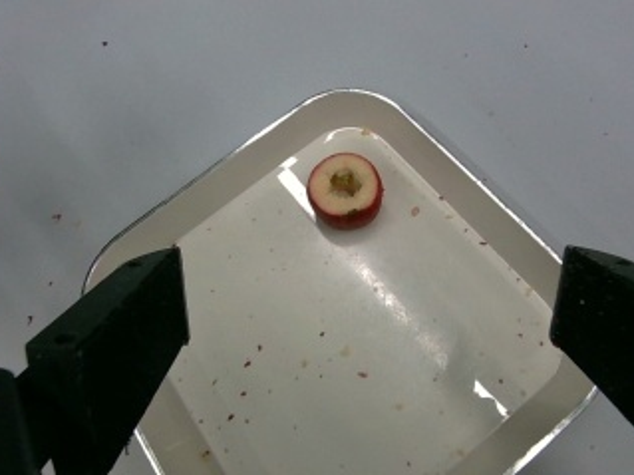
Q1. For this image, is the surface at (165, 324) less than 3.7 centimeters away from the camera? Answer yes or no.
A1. No

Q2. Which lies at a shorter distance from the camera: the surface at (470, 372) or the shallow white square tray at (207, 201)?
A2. surface at (470, 372)

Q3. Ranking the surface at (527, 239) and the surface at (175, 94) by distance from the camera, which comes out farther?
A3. surface at (175, 94)

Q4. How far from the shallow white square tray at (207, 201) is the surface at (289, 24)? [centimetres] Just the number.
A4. 10.7

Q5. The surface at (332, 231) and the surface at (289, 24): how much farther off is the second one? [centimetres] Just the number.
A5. 4.6

